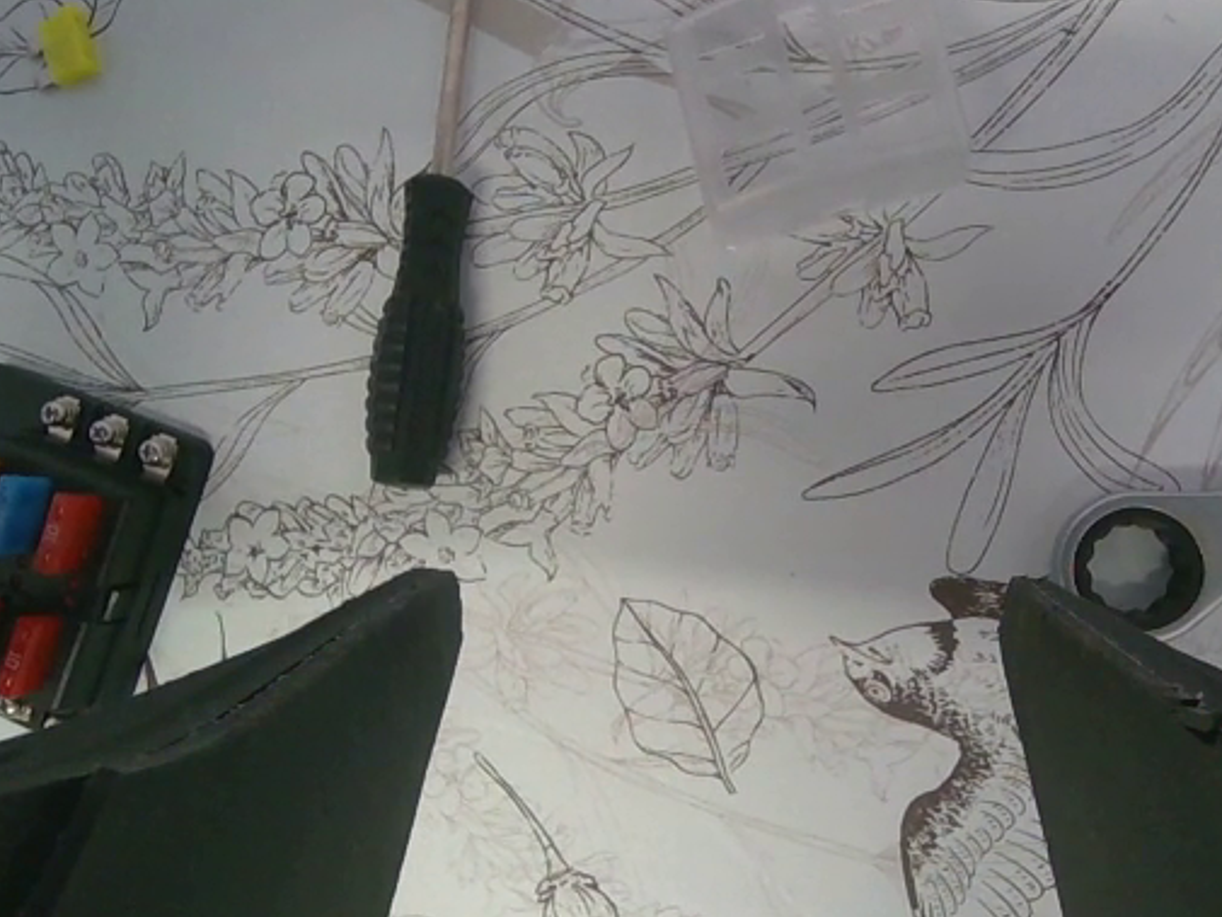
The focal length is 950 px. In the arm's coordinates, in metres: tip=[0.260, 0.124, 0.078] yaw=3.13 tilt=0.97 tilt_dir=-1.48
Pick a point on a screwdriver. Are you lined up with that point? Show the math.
Screwdriver: pixel (422, 337)
Where the gripper would land, going straight down: (768, 586)
Gap right in the picture ≈ -0.078 m
Gap up in the picture ≈ 0.057 m
Picture right, in the arm's axes = (cos(yaw), sin(yaw)) = (cos(3.13), sin(3.13)) = (-1.000, 0.012)
Picture up, in the arm's axes = (-sin(yaw), cos(yaw)) = (-0.012, -1.000)
Move = gap right · picture right + gap up · picture up = -0.078 · (-1.000, 0.012) + 0.057 · (-0.012, -1.000) = (0.077, -0.058) m
Target = tip + move = (0.260, 0.124) + (0.077, -0.058) = (0.337, 0.066) m
Distance to move = √(0.077² + (-0.058)²) = 0.096 m
Lined up (within 0.02 m)? 0.096 ≥ 0.02, so no
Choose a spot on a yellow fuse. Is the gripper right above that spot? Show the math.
Yellow fuse: pixel (71, 59)
Where the gripper would land, going straight down: (768, 586)
Gap right in the picture ≈ -0.187 m
Gap up in the picture ≈ 0.140 m
Picture right, in the arm's axes = (cos(yaw), sin(yaw)) = (cos(3.13), sin(3.13)) = (-1.000, 0.012)
Picture up, in the arm's axes = (-sin(yaw), cos(yaw)) = (-0.012, -1.000)
Move = gap right · picture right + gap up · picture up = -0.187 · (-1.000, 0.012) + 0.140 · (-0.012, -1.000) = (0.185, -0.142) m
Target = tip + move = (0.260, 0.124) + (0.185, -0.142) = (0.445, -0.018) m
Distance to move = √(0.185² + (-0.142)²) = 0.233 m
Lined up (within 0.02 m)? 0.233 ≥ 0.02, so no
